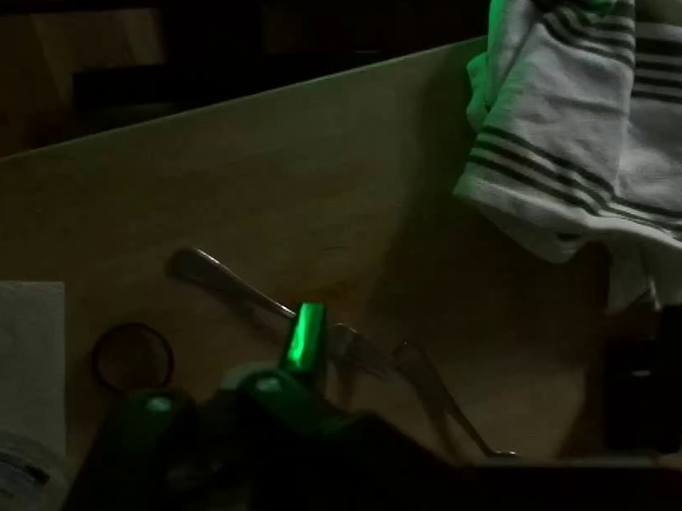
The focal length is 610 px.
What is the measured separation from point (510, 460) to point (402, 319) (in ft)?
0.544

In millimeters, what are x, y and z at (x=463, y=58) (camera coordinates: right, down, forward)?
(105, -168, 519)

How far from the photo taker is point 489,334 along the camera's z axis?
0.534 m

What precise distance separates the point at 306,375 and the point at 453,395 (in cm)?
43.4

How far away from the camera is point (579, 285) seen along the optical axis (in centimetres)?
54.2

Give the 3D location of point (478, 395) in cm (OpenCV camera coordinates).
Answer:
(12.3, 12.5, 53.7)

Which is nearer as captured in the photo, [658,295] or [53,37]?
[658,295]

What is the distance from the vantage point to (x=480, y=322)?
0.532 metres

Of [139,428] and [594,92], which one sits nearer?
[139,428]

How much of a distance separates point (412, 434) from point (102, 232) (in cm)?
30.7

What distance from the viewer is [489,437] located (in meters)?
0.542

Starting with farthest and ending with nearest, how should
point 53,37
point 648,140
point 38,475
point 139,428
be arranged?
1. point 53,37
2. point 648,140
3. point 38,475
4. point 139,428

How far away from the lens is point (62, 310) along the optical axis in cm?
48.8

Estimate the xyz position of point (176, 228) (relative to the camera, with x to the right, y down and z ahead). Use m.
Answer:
(-0.130, -0.021, 0.494)

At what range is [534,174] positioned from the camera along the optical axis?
18.71 inches

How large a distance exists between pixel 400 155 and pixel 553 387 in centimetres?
25.2

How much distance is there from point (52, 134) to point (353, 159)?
1002 millimetres

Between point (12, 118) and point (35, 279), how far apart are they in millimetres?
959

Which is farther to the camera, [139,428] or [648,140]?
[648,140]

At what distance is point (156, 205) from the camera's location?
0.491m

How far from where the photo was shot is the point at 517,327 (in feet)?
1.762

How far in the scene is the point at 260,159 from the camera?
49.8 cm

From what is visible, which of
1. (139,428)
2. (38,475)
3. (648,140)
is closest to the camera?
(139,428)
